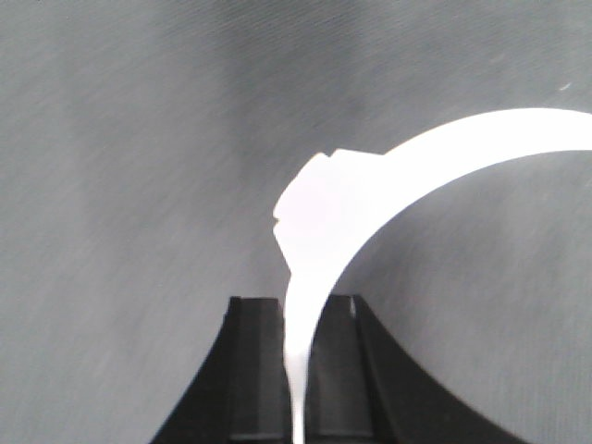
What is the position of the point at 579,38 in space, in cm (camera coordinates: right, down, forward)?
(10.4, -6.2, 16.8)

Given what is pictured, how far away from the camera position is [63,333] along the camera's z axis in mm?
200

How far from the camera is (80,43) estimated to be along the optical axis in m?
0.18

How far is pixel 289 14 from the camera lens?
0.574ft

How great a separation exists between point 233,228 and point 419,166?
10.3 cm

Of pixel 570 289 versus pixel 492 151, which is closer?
pixel 492 151

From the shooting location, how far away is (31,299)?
20.0 cm

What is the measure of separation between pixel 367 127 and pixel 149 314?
0.12 metres

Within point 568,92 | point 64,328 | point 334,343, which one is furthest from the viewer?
point 64,328

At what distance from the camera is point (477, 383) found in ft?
0.62

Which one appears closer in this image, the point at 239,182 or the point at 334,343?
the point at 334,343

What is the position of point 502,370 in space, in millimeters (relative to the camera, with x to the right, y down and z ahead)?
(84, 66, 188)

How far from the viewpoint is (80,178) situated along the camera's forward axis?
0.627 ft

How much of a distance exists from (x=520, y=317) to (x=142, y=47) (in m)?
0.18

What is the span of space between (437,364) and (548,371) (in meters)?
0.04

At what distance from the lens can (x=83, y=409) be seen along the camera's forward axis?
8.03 inches

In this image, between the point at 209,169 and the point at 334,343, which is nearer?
the point at 334,343

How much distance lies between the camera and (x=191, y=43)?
0.589 feet

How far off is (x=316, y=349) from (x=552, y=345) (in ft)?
0.44

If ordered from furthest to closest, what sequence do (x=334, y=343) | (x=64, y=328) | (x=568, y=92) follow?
1. (x=64, y=328)
2. (x=568, y=92)
3. (x=334, y=343)

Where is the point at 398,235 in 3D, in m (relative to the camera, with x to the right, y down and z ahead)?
(0.042, 0.011, 0.184)

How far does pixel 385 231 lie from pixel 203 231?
0.07 m

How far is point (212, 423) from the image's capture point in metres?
0.07
